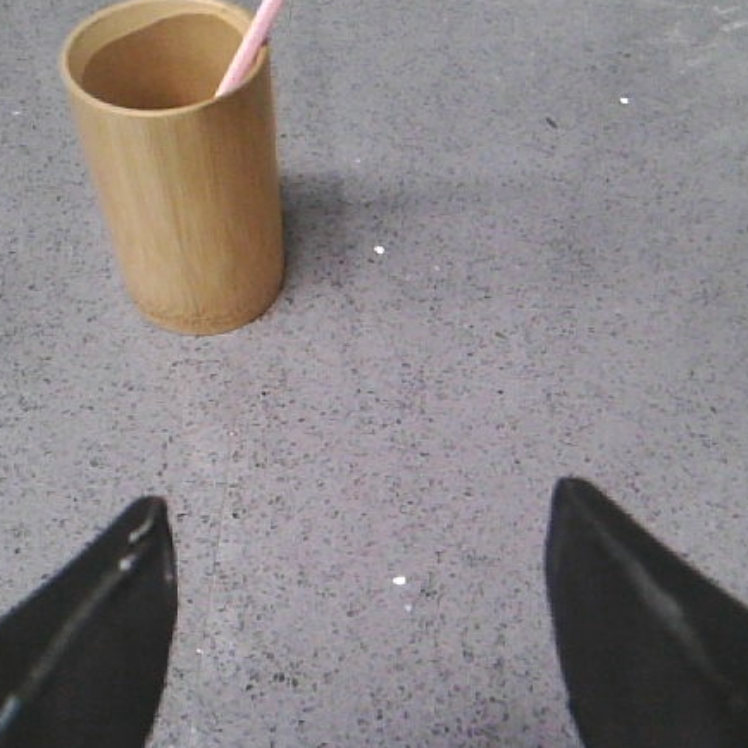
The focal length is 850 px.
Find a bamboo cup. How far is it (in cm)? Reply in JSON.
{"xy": [181, 159], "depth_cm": 31.8}
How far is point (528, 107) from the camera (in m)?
0.530
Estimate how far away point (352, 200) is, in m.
0.470
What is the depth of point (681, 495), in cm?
35.7
